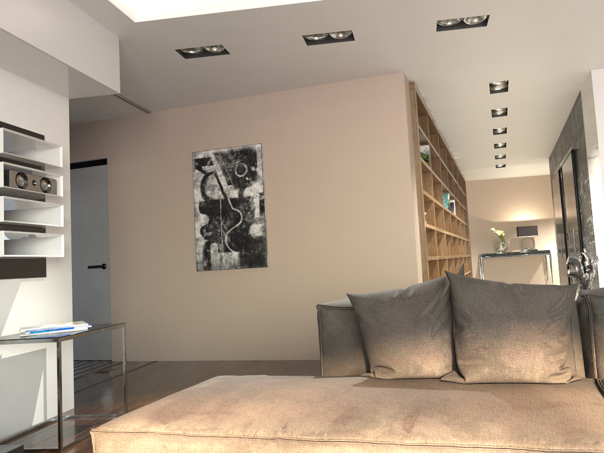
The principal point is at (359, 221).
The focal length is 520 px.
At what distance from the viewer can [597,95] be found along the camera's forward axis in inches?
189

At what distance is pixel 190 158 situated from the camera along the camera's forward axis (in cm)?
514

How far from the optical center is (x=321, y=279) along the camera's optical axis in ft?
15.4

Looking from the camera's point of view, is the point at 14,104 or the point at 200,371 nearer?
the point at 14,104

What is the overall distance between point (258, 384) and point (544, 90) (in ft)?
15.0

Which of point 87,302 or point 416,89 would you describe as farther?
point 87,302

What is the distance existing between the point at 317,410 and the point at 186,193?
4.00m

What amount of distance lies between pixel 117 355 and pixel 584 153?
527 cm

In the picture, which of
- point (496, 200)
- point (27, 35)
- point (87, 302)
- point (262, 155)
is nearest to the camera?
point (27, 35)

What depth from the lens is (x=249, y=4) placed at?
3314 mm

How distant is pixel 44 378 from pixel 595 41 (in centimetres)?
464

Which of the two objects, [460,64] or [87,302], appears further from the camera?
[87,302]

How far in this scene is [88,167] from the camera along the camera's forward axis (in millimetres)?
5534

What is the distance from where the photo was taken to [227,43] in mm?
3799

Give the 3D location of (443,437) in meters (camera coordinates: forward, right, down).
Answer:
(1.33, 0.21, 0.55)

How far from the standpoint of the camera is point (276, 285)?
480cm

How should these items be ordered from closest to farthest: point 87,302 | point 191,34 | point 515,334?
point 515,334 → point 191,34 → point 87,302

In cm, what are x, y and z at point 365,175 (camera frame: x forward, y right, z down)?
(463, 6, -41)

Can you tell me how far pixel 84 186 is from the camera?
18.2ft

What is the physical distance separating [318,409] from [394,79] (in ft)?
11.7

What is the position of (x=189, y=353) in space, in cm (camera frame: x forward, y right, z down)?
(501, -164, 128)

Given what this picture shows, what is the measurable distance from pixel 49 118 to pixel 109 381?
215 centimetres

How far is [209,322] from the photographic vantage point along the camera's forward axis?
16.3 feet
